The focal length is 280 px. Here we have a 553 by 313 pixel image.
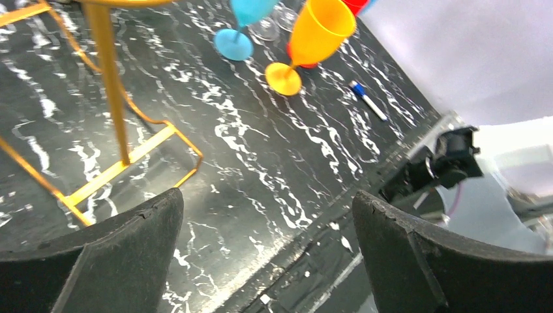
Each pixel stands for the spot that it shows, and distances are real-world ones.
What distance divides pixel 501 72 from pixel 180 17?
0.697 m

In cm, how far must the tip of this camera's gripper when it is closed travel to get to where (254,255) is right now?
28.2

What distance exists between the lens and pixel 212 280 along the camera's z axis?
0.371 m

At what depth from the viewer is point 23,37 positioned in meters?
0.390

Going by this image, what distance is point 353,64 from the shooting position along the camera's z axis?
25.90 inches

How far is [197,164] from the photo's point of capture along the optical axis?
0.417 metres

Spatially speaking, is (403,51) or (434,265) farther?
(403,51)

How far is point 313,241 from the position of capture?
453 mm

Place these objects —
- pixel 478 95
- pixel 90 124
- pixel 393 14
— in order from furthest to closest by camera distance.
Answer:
pixel 393 14 > pixel 478 95 > pixel 90 124

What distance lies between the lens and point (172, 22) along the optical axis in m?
0.500

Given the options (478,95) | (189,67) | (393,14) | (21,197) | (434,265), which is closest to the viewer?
(434,265)

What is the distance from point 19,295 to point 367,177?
0.544 m

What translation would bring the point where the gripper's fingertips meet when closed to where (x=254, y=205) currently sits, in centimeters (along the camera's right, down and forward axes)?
(-2.3, 5.2, 28.4)

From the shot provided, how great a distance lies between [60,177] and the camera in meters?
0.346

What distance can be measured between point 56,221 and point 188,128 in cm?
20.5

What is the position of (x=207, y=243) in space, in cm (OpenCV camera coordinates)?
(-8.7, 11.5, 38.6)

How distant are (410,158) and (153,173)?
516 mm

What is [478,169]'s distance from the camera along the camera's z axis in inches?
17.71

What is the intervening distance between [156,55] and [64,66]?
0.131m

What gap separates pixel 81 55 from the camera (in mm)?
412

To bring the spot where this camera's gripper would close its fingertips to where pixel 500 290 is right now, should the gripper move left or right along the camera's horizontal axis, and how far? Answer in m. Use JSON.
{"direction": "right", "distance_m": 0.047}

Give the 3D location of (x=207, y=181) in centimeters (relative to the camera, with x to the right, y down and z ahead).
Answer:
(-9.5, 3.3, 41.7)

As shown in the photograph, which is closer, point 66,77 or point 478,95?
point 66,77

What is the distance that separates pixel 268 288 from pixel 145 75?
37.3 cm

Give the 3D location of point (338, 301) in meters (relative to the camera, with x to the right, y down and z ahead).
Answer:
(0.102, 0.217, 0.427)

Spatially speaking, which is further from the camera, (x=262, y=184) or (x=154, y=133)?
(x=262, y=184)

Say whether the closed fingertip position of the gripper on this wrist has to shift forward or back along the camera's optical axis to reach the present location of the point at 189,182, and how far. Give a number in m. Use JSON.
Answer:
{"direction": "forward", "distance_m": 0.257}
